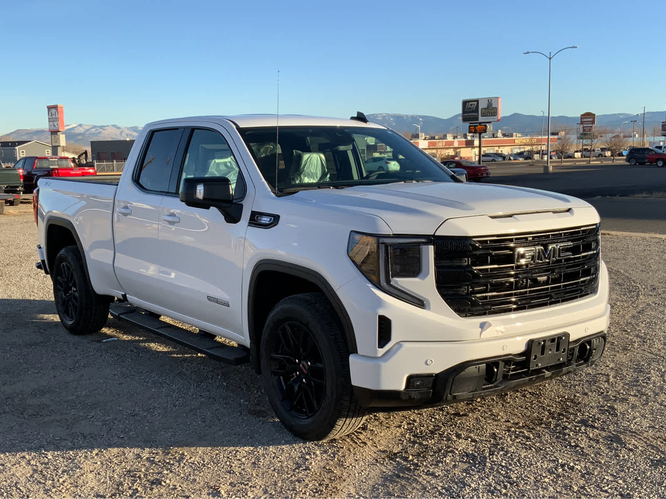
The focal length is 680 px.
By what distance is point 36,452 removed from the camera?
4.02 metres

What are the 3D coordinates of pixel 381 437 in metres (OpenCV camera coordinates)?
(0.30, 1.16, 4.19)

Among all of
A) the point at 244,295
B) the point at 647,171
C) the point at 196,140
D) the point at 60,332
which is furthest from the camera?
the point at 647,171

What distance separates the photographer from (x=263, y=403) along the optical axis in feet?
15.8

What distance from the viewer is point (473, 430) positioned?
168 inches

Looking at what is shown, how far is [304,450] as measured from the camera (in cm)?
399

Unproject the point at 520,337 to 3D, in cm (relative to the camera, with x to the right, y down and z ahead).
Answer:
(103, 48, 373)

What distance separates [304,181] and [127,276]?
2.01 meters

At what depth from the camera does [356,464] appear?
3795 millimetres

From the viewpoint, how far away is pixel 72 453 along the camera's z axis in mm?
3992

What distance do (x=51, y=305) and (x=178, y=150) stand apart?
12.9 ft

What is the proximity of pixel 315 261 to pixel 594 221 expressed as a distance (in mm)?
1748

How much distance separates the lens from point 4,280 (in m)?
9.82

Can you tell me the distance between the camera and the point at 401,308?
353 cm

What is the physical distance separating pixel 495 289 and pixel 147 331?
3601 mm

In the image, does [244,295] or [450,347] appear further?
[244,295]

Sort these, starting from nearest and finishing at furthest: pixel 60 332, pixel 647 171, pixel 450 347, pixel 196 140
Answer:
pixel 450 347 → pixel 196 140 → pixel 60 332 → pixel 647 171

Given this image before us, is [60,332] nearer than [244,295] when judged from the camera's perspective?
No

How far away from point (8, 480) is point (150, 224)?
2220mm

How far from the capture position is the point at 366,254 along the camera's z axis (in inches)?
142

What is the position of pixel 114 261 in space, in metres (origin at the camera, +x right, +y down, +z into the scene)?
(-1.90, 0.10, 5.91)

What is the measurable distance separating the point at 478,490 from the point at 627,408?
5.53ft

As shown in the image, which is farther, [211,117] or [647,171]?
[647,171]
